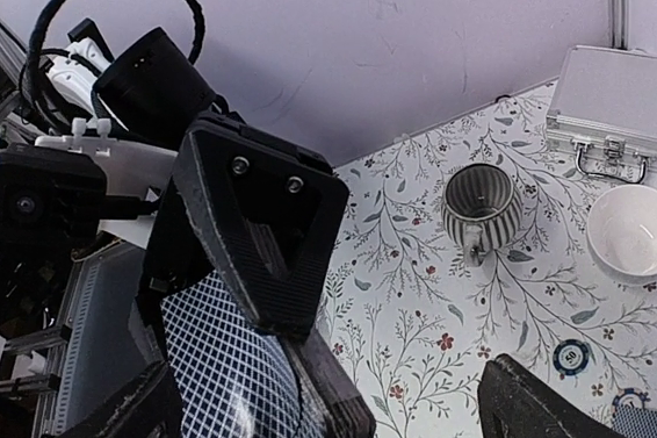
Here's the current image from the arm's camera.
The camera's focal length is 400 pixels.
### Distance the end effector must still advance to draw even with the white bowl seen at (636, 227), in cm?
23.5

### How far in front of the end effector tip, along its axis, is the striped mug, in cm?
28.1

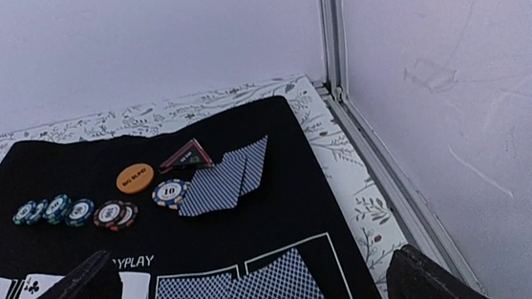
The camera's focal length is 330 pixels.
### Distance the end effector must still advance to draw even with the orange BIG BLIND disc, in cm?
23.0

